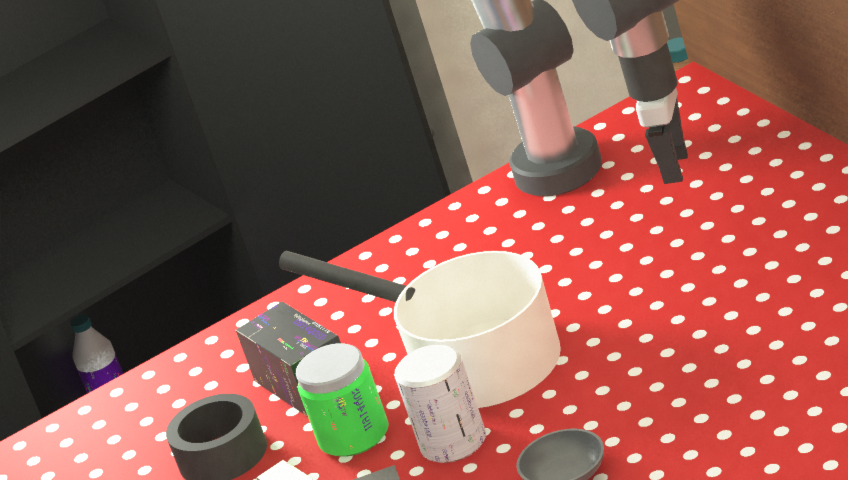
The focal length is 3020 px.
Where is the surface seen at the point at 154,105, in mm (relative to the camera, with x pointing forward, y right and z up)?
(4613, -411, 205)

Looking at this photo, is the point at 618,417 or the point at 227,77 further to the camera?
the point at 227,77

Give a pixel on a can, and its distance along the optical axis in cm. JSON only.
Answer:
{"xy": [440, 403], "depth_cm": 321.7}

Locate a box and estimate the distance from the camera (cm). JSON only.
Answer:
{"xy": [281, 349], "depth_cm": 340.1}

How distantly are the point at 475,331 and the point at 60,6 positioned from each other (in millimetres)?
1310

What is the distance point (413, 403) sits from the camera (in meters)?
3.23

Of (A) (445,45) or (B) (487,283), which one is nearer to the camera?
(B) (487,283)

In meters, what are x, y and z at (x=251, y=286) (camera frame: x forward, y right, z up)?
(4.669, -0.266, -0.072)

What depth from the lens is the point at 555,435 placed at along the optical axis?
3.21 meters

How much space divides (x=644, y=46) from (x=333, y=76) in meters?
1.06

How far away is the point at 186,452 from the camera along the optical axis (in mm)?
3336

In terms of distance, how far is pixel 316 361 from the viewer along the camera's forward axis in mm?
3310

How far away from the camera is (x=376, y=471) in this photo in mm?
3224

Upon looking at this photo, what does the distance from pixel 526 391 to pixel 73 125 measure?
4.806ft

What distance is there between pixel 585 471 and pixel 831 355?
0.30 metres

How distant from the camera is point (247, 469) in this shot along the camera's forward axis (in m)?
3.35

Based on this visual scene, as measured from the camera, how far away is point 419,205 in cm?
437.4

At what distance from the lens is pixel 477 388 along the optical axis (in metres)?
3.32
